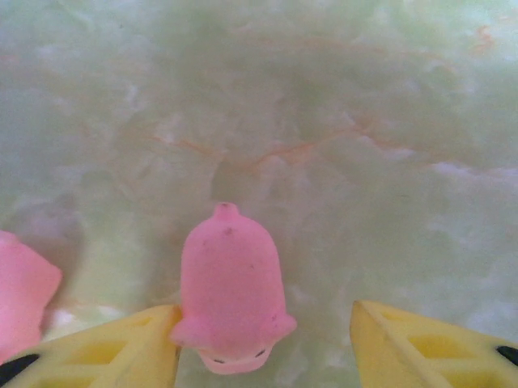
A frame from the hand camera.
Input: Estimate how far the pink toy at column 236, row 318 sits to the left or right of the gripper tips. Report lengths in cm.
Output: Roughly 0.8 centimeters to the left for the pink toy at column 236, row 318.
